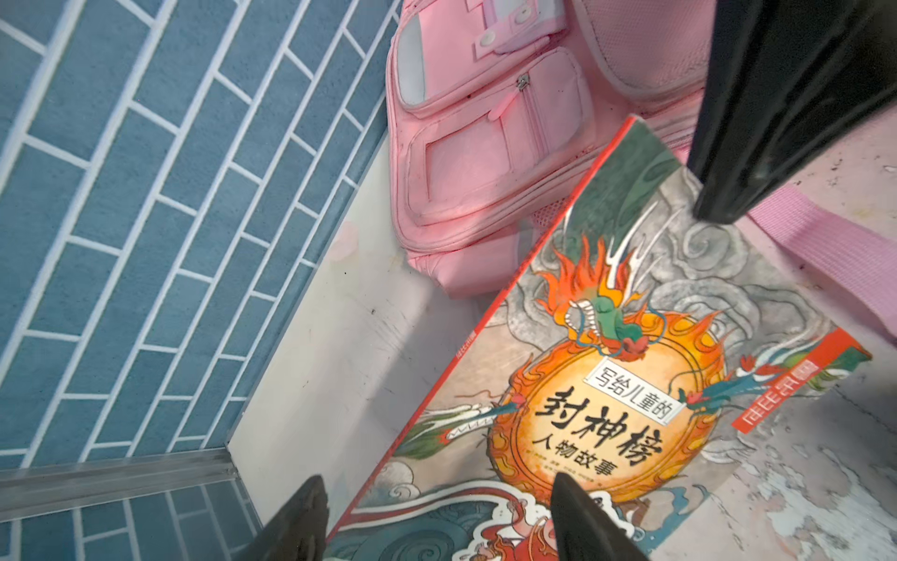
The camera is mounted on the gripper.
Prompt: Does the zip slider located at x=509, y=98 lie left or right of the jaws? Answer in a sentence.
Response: The zip slider located at x=509, y=98 lies to the gripper's right.

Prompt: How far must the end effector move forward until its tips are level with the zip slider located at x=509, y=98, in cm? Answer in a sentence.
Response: Counting only the direction the gripper points, the zip slider located at x=509, y=98 is ahead of the jaw tips by 25.2 centimeters.

